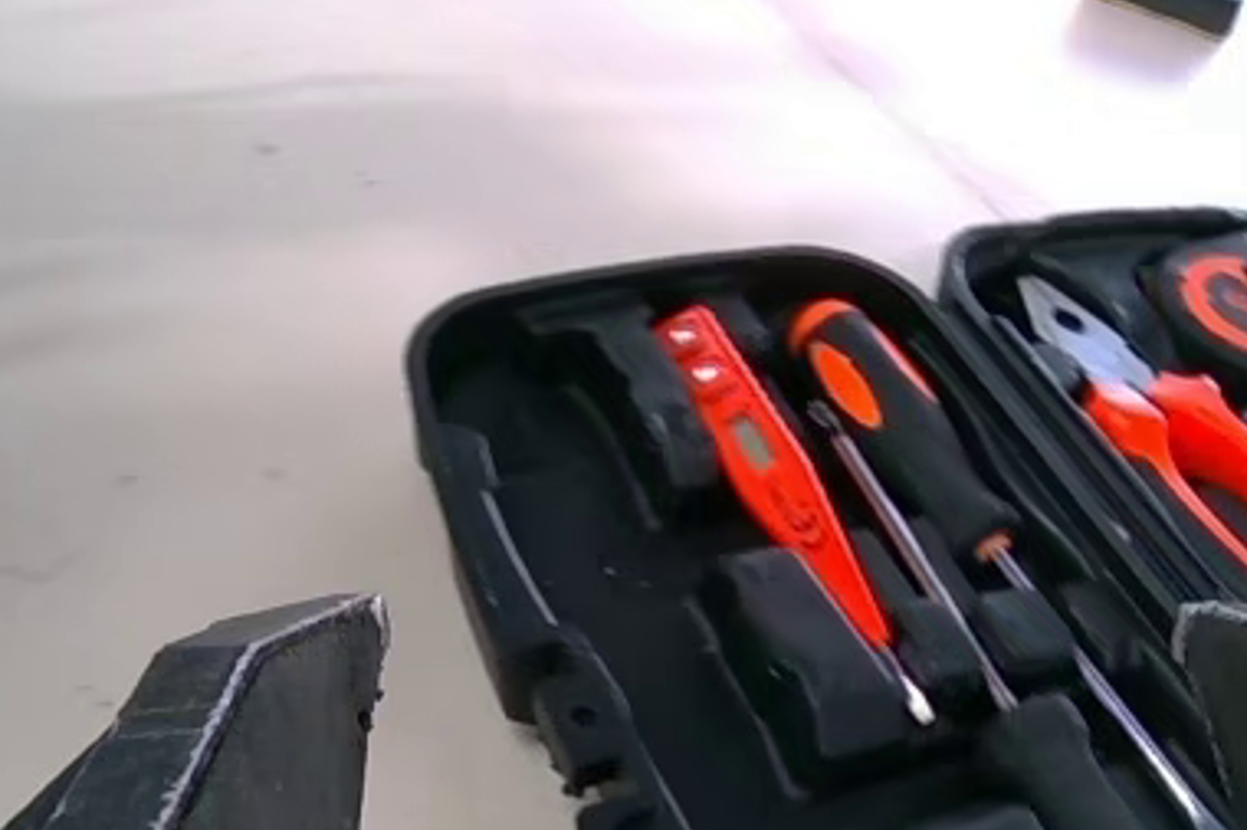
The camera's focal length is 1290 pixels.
the screwdriver handle located at (881,395), width
Give it in centimetres.
Approximately 2.1 centimetres.
How far does the screwdriver handle located at (881,395) lie from the point of view of this shot, in centimetres?
31.0 centimetres from the camera.
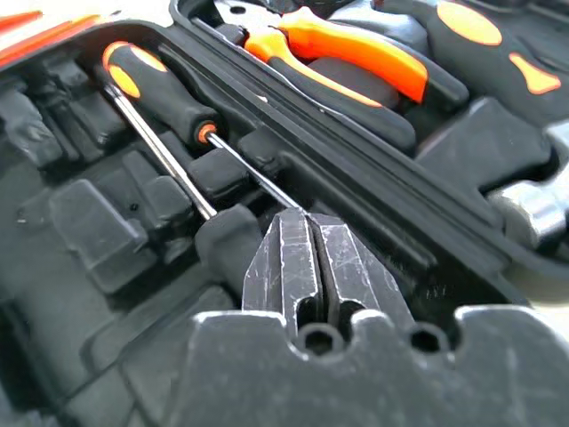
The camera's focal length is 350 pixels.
How far does the screwdriver handle located at (137,71) lie from the point of view of this shot, in centimetres?
16.8 centimetres from the camera.
